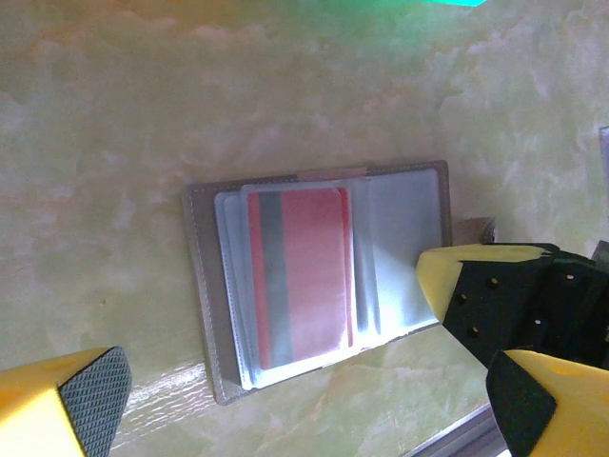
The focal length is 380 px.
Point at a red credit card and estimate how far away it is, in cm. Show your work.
Pixel: (301, 226)
Edge pixels: (297, 190), (310, 357)
Size in pixels = sqrt((310 - 297)^2 + (357 - 190)^2) = 168 px
Actual size: about 8.5 cm
Depth = focal length * actual size / size in pixels = 380 * 8.5 / 168 = 19.2 cm
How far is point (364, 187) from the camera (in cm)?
20.2
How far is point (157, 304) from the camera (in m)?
0.17
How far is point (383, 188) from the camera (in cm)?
20.8
